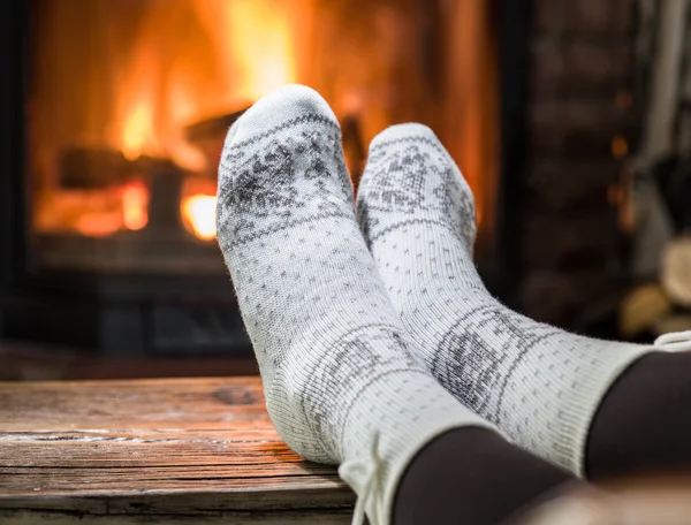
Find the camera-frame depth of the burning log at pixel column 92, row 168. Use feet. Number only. 6.2
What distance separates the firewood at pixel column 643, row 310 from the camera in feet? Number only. 6.2
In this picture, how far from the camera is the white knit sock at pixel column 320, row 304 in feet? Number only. 3.4
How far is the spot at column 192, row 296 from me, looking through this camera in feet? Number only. 6.0
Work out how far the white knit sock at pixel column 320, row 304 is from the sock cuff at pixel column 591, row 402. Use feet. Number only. 0.8
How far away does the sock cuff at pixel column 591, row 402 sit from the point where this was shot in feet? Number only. 2.9
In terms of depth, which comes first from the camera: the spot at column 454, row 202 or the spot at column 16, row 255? spot at column 454, row 202
